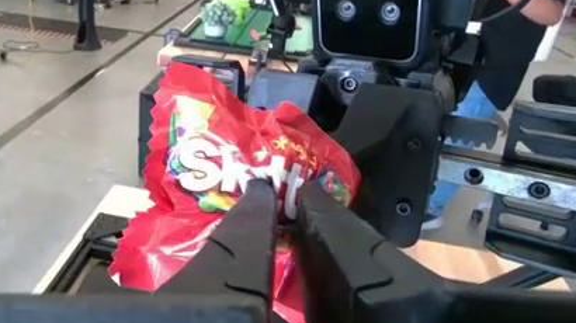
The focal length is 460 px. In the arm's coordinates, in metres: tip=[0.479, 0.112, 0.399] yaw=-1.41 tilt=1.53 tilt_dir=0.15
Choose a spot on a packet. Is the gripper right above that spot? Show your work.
Packet: at (217, 201)
Spot straight below the gripper: (283, 206)
Gap right in the picture ~ -0.016 m
Gap up in the picture ~ -0.001 m
Picture right, in the arm's axes = (cos(yaw), sin(yaw)) = (cos(-1.41), sin(-1.41)) = (0.160, -0.987)
Picture up, in the arm's axes = (-sin(yaw), cos(yaw)) = (0.987, 0.160)
Move = gap right * picture right + gap up * picture up = -0.016 * (0.160, -0.987) + (-0.001) * (0.987, 0.160) = (-0.004, 0.016) m
Target = tip + move = (0.479, 0.112) + (-0.004, 0.016) = (0.475, 0.128) m
Distance to move = sqrt((-0.004)**2 + 0.016**2) = 0.016 m
Lined up (within 0.02 m)? 0.016 < 0.02, so yes
